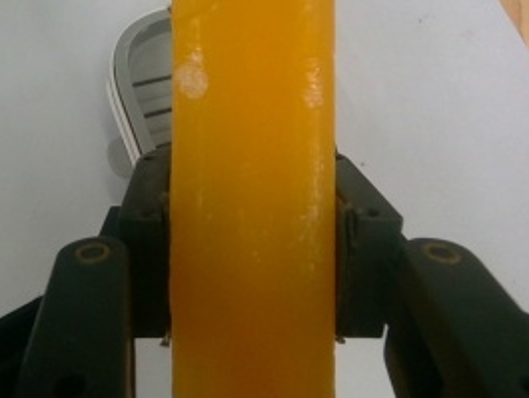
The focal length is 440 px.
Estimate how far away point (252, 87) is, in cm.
7.9
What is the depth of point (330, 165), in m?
0.081
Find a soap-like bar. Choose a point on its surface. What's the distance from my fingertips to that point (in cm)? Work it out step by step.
Where the fingertips would meet: pixel (237, 183), depth ≈ 11.2 cm
Soap-like bar: pixel (252, 3), depth ≈ 8.0 cm
Ahead = object depth - fingertip depth = 8.0 - 11.2 = -3.2 cm
Right of the fingertips ≈ 0.0 cm
Down from the fingertips ≈ -3.5 cm
Total distance = √(ahead² + right² + down²) = √((-3.2)² + 0.0² + (-3.5)²) = 4.7 cm
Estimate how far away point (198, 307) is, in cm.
7.9
